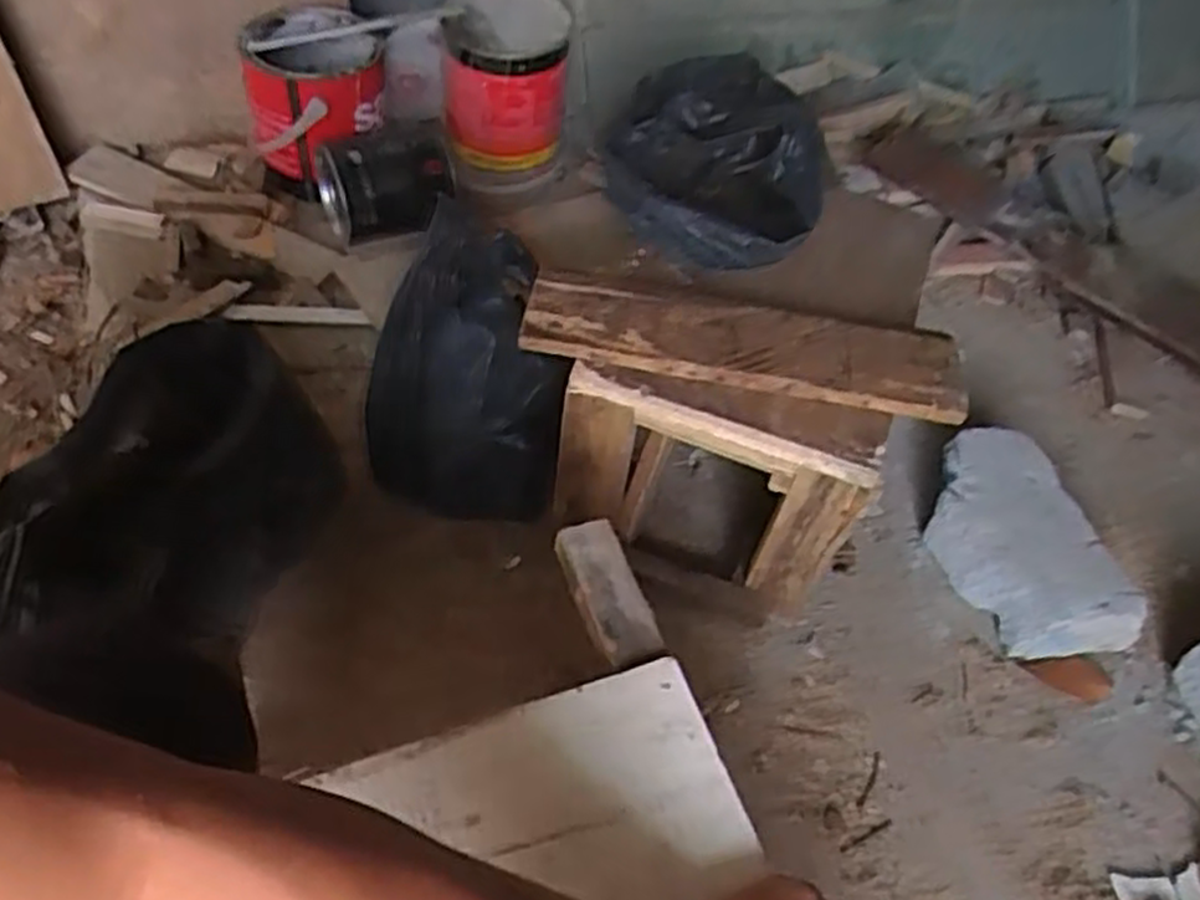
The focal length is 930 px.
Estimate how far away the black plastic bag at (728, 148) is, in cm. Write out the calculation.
Endpoints: (602, 160), (827, 160)
Physical size: about 18.5 cm
Apparent size = 827 - 602 = 225 px
Distance = focal length * physical size / apparent size = 930 * 18.5 / 225 = 76.5 cm
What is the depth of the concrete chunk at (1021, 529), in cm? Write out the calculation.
Endpoints: (961, 430), (1118, 652)
Physical size: about 24.2 cm
Apparent size = sqrt((1118 - 961)^2 + (652 - 430)^2) = 272 px
Distance = focal length * physical size / apparent size = 930 * 24.2 / 272 = 82.7 cm
